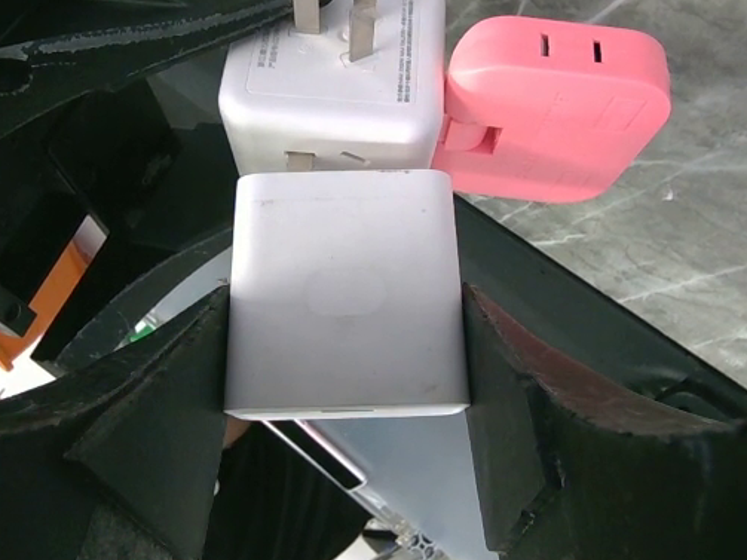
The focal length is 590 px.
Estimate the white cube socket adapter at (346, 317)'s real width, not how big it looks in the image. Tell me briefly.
Close to 5.3 centimetres.
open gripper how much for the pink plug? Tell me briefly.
Roughly 5.2 centimetres.
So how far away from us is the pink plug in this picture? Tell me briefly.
Depth: 13.9 centimetres.
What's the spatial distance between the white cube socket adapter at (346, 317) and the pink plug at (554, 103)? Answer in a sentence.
It comes to 7.1 centimetres.
